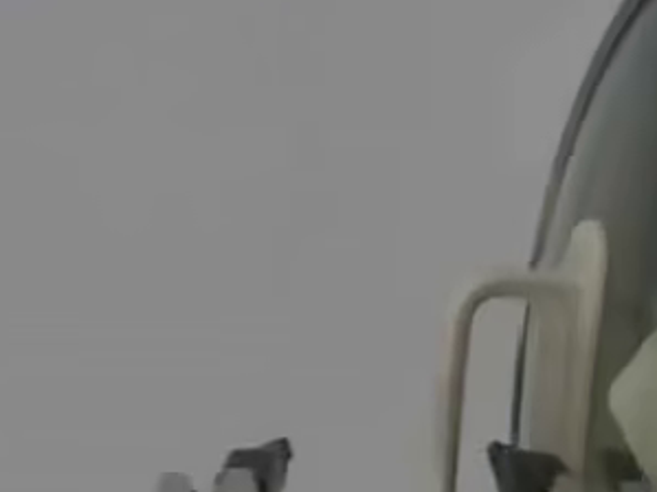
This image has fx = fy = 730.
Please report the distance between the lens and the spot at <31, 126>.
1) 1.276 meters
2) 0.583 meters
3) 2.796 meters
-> 2
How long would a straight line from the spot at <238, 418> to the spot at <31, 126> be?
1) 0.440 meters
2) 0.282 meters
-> 2
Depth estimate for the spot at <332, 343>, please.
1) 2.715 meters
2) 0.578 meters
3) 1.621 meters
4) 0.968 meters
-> 2
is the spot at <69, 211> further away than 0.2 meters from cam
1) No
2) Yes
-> 2
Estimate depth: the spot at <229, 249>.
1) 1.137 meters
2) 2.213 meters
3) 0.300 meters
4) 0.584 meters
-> 4
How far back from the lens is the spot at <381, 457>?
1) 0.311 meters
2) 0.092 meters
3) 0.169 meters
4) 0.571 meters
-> 4
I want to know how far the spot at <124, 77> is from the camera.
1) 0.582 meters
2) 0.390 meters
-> 1
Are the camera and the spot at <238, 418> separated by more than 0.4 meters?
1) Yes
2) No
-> 1
